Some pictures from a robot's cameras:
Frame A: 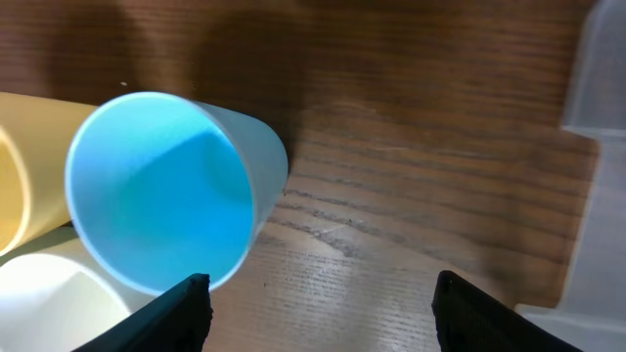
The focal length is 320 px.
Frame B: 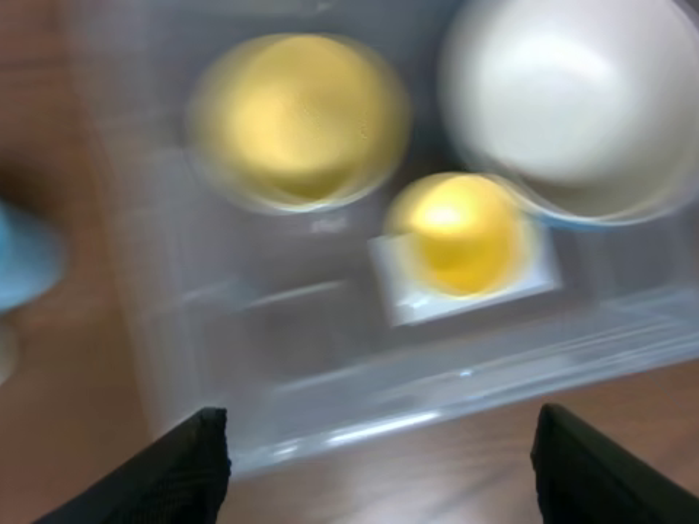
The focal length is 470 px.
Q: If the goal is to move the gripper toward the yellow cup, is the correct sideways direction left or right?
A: right
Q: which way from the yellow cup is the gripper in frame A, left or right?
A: right
